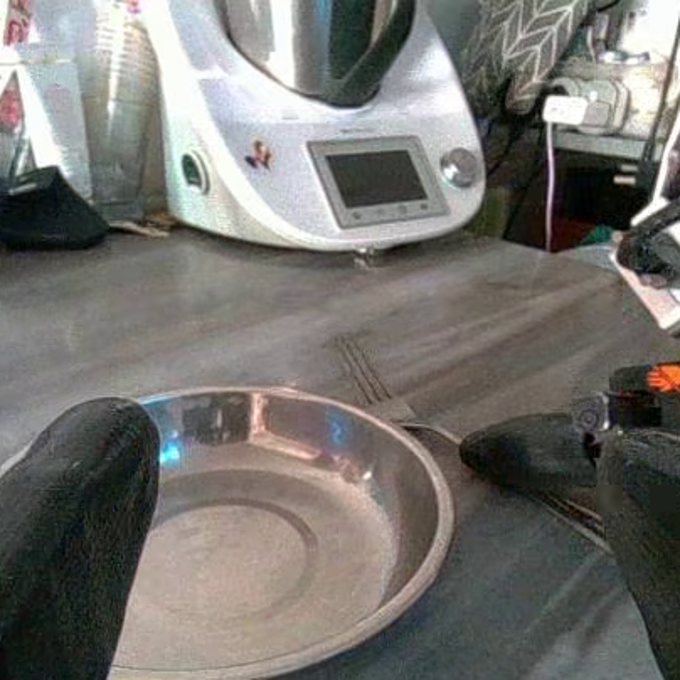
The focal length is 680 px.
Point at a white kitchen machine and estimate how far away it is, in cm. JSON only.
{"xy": [320, 130], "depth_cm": 59.4}
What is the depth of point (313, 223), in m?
0.557
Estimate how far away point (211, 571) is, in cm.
23.9
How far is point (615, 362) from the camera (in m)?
0.411
